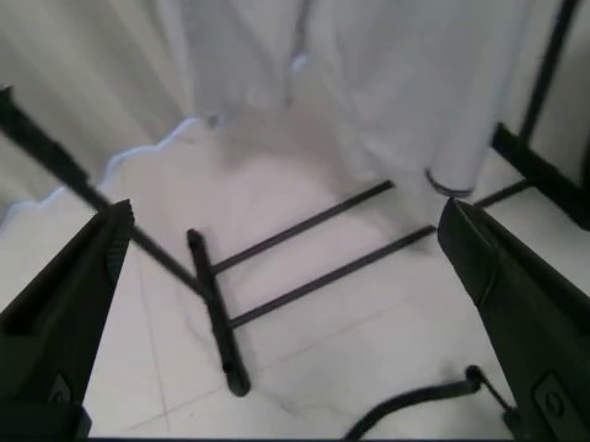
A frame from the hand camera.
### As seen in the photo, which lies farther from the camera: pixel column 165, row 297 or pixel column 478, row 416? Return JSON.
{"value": "pixel column 165, row 297"}

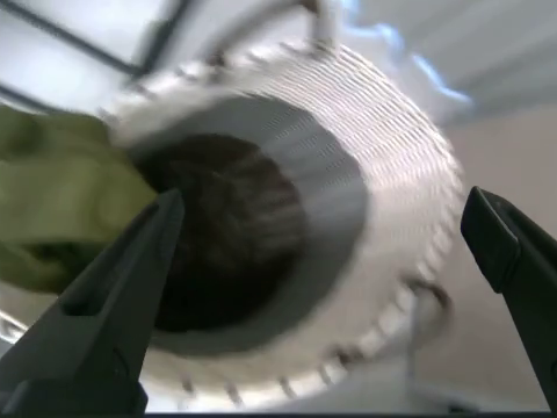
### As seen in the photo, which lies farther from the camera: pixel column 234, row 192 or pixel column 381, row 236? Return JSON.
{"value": "pixel column 234, row 192"}

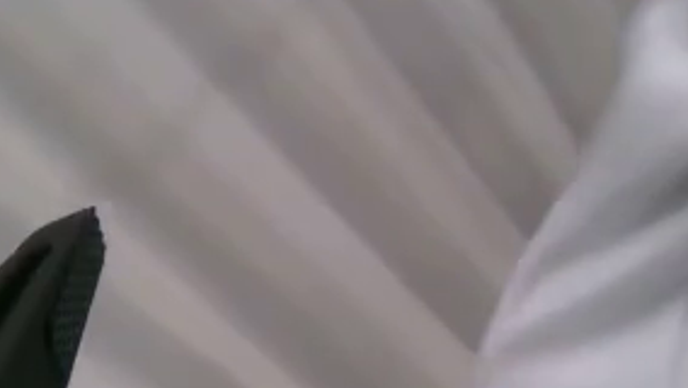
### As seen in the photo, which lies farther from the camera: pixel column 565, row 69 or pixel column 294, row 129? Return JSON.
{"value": "pixel column 565, row 69"}

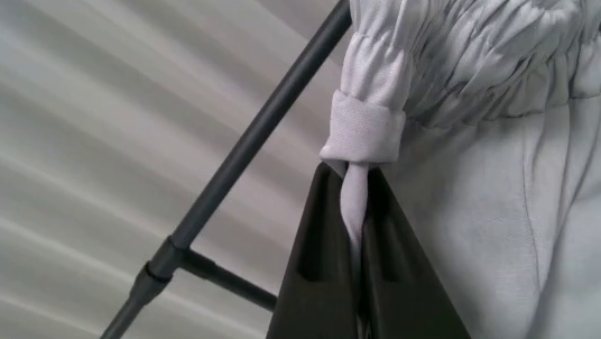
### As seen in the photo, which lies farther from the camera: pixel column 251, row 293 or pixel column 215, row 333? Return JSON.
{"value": "pixel column 215, row 333"}

